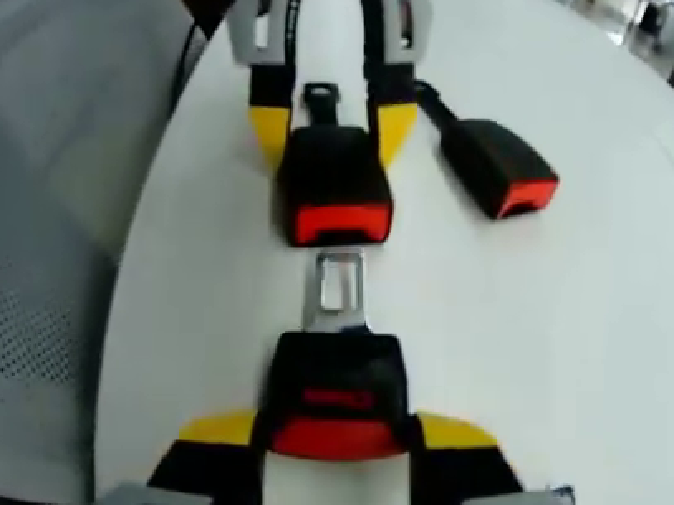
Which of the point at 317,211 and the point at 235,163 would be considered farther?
the point at 235,163

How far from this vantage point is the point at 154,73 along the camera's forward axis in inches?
10.12

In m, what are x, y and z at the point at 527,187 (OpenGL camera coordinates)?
(0.109, 0.037, -0.177)

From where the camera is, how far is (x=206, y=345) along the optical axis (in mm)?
142

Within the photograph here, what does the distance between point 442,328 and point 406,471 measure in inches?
2.60

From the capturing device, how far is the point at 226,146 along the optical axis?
218mm

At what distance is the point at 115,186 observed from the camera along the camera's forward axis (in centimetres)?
20.2

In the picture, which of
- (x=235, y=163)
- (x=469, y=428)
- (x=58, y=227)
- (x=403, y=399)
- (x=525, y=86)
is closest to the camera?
(x=469, y=428)

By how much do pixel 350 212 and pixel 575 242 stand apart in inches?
6.07

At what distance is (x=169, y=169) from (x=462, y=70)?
301 mm

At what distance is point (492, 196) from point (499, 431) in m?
0.125

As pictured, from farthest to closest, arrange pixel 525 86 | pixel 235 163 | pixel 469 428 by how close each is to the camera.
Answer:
pixel 525 86, pixel 235 163, pixel 469 428

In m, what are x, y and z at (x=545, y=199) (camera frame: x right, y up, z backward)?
(0.132, 0.034, -0.192)

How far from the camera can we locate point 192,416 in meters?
0.123

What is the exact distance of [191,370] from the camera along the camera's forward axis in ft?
0.441

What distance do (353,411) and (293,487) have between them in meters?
0.042

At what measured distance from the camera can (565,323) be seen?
0.518ft

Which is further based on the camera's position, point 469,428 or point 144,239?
point 144,239

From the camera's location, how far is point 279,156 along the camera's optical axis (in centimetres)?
18.1

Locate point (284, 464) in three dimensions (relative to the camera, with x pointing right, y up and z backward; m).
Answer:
(-0.020, -0.081, -0.116)

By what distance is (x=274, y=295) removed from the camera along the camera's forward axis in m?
0.159

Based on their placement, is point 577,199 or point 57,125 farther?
point 577,199

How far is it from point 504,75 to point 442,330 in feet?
1.075
